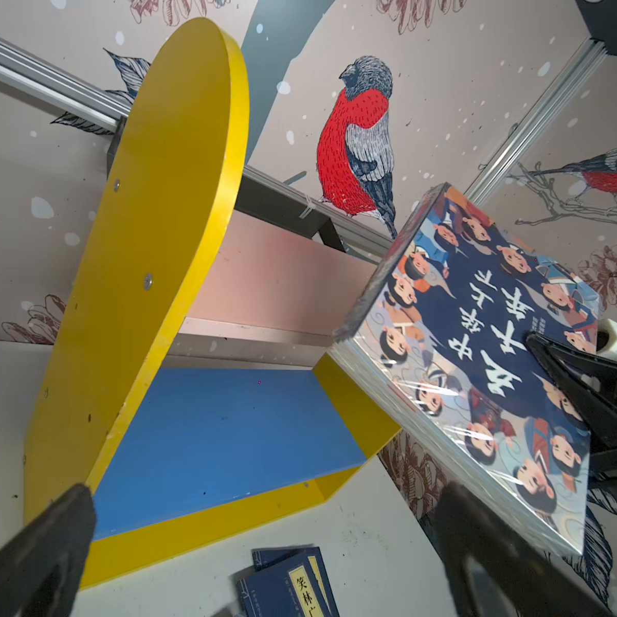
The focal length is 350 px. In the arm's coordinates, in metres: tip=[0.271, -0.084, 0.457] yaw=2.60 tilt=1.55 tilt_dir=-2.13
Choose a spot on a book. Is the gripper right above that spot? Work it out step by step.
Book: at (458, 292)
Where the gripper would land: below the picture
Offset right in the picture ≈ 0.145 m
Offset up in the picture ≈ 0.172 m
Picture right, in the arm's axes = (cos(yaw), sin(yaw)) = (cos(2.60), sin(2.60)) = (-0.857, 0.516)
Picture up, in the arm's axes = (-sin(yaw), cos(yaw)) = (-0.516, -0.857)
Move = offset right * picture right + offset up * picture up = 0.145 * (-0.857, 0.516) + 0.172 * (-0.516, -0.857) = (-0.213, -0.073) m
New position = tip + move = (0.271, -0.084) + (-0.213, -0.073) = (0.058, -0.157) m
Distance to move = sqrt((-0.213)^2 + (-0.073)^2) = 0.225 m
Lined up (within 0.02 m)? 0.225 >= 0.02, so no
